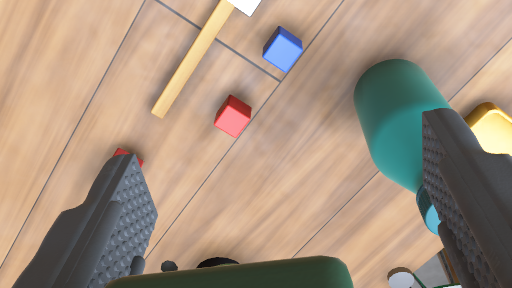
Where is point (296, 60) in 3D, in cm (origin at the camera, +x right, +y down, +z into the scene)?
(3.7, -7.6, 41.8)

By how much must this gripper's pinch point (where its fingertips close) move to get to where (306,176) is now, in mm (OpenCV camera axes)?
(45, 26, 323)

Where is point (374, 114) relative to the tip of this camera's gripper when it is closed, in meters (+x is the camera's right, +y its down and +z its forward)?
(0.083, -0.031, 0.196)

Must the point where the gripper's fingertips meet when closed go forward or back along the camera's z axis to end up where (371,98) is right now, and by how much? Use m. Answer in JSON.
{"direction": "forward", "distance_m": 0.216}

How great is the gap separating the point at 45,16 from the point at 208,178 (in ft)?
0.715

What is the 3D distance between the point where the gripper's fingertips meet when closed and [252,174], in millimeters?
326

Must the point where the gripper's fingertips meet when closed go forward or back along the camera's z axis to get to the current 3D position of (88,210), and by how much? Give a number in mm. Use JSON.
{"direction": "back", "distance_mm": 28}

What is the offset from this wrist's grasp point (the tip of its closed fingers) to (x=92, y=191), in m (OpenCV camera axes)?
(-0.058, 0.007, -0.018)

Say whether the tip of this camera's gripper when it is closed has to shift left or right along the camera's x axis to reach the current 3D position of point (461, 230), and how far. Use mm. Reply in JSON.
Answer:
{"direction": "right", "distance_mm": 45}

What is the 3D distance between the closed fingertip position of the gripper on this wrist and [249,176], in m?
0.328

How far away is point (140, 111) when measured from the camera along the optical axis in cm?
45.1

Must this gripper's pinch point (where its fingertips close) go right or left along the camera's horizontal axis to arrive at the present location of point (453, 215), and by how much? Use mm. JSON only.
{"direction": "right", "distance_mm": 45}

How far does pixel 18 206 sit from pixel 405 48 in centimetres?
44.4

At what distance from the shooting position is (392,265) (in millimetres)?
539

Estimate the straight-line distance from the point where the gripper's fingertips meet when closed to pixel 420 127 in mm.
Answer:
191

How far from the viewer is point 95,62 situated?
0.427 m

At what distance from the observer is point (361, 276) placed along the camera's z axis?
55.0 cm

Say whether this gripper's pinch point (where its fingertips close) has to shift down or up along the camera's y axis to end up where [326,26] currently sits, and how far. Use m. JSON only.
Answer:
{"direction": "up", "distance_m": 0.111}

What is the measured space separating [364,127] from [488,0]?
0.152 m

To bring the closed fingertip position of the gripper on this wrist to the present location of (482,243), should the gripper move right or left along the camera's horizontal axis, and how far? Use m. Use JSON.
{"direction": "right", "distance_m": 0.039}
